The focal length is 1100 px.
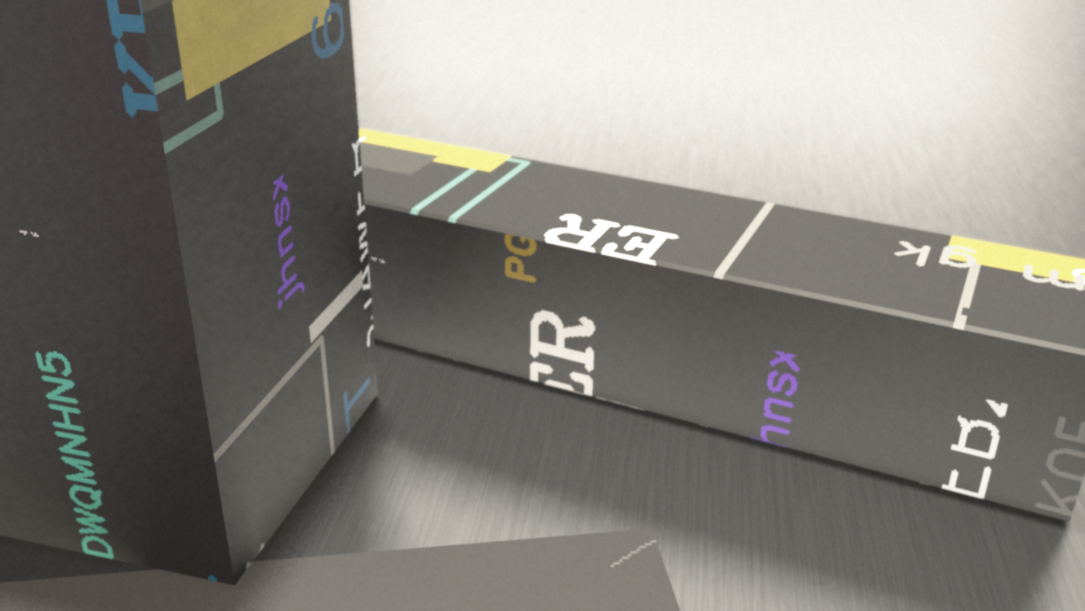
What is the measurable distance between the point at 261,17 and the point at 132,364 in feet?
0.20

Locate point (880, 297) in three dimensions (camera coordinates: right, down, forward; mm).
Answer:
(66, -2, 214)

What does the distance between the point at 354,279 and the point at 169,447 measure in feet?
0.19

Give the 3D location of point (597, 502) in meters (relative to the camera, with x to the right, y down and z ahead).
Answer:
(0.011, 0.039, 0.217)

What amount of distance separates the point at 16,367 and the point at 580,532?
10.4cm

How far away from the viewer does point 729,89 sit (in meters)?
0.46

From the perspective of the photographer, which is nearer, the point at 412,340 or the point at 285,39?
the point at 285,39

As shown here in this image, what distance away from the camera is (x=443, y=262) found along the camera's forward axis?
25.1cm

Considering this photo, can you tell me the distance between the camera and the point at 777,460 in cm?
23.0

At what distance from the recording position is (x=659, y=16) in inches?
22.10

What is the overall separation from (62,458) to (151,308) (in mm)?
41

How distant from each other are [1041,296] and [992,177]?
171 millimetres

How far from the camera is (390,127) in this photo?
40.9cm

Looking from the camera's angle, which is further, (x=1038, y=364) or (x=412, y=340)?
(x=412, y=340)

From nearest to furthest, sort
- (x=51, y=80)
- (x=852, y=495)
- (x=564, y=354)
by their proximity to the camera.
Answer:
(x=51, y=80) → (x=852, y=495) → (x=564, y=354)

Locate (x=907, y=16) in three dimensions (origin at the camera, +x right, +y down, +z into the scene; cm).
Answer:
(18.9, -14.9, 56.7)

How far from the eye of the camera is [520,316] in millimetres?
248

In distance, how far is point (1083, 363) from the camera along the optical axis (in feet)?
0.65

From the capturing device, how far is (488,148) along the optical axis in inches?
15.37

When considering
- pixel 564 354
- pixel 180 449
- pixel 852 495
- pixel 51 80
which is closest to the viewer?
pixel 51 80

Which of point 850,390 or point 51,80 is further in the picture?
point 850,390

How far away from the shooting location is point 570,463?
22.8 cm

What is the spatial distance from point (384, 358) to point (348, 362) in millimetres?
34
